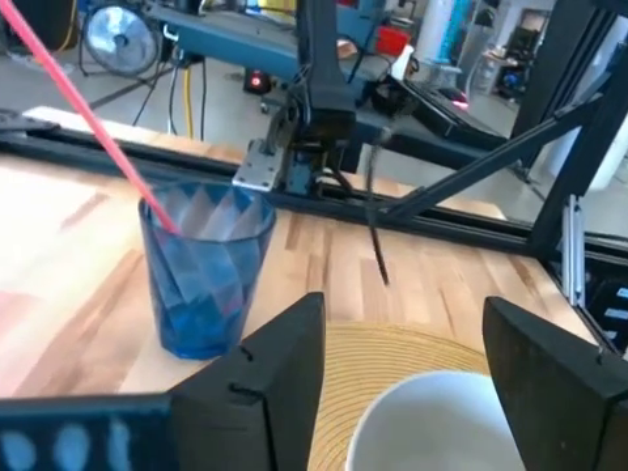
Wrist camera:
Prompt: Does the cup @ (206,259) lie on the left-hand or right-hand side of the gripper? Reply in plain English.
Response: Relative to my fingers, the cup @ (206,259) is on my left.

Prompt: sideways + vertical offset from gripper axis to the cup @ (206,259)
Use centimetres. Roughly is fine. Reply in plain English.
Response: To center the cup @ (206,259) on the tool axis, the gripper moves 12 cm to the left and 5 cm down.

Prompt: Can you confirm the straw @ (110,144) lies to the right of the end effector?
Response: no

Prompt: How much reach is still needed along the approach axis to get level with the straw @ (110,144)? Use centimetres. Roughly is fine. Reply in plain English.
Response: The remaining forward travel before the fingers are even with the straw @ (110,144) is 16 cm.

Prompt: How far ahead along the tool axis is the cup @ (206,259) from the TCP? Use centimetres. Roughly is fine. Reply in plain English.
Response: The approach depth from the fingertips to the cup @ (206,259) is about 15 cm.

